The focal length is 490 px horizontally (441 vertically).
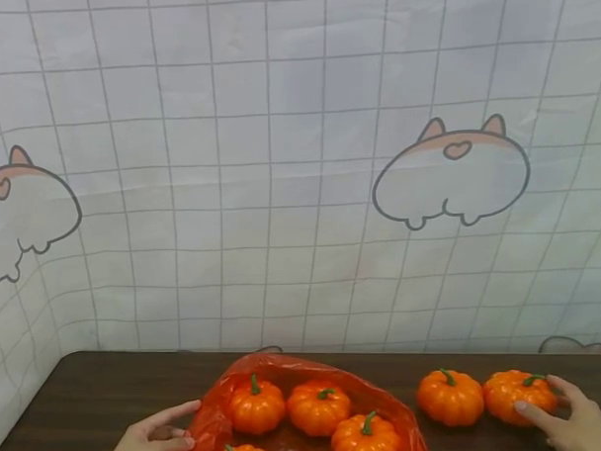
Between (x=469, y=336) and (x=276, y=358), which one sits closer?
(x=276, y=358)

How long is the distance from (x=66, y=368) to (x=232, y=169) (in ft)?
1.54

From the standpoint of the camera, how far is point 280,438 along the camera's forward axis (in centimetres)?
62.7

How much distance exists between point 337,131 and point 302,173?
77 millimetres

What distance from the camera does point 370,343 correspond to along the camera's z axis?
835 mm

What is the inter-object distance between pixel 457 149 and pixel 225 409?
0.49 meters

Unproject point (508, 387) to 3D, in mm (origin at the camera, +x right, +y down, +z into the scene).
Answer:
(268, 233, 651)

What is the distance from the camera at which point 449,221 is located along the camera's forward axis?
736mm

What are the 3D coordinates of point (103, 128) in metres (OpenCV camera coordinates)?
(-0.258, -0.142, 0.634)

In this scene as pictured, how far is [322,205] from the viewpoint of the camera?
708mm

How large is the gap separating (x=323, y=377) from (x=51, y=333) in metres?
0.43

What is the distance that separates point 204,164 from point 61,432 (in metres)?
0.45

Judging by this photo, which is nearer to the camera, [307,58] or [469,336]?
[307,58]

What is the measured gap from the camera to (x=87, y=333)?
2.596ft

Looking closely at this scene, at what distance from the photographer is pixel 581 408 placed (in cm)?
57.3

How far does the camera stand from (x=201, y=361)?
85.3cm

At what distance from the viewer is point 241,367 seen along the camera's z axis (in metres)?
0.64

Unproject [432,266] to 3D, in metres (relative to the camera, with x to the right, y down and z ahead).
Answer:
(0.202, 0.071, 0.774)

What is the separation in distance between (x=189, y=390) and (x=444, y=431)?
0.39 meters

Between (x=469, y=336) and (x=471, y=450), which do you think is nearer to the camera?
(x=471, y=450)

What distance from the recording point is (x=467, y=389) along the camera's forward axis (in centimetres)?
64.8
